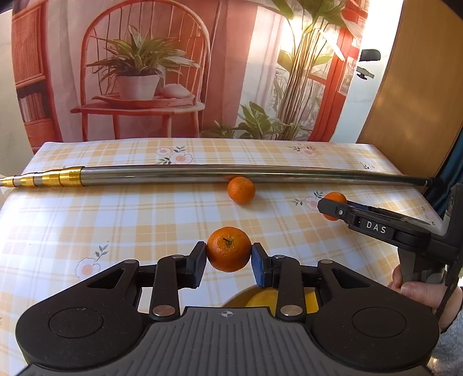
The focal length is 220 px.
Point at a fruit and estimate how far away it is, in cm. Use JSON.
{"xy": [229, 245], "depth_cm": 13.3}
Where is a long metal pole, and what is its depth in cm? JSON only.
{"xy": [137, 174], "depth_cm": 28.0}
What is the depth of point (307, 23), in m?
0.47
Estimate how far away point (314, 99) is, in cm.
64.9
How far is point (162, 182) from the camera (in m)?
0.29
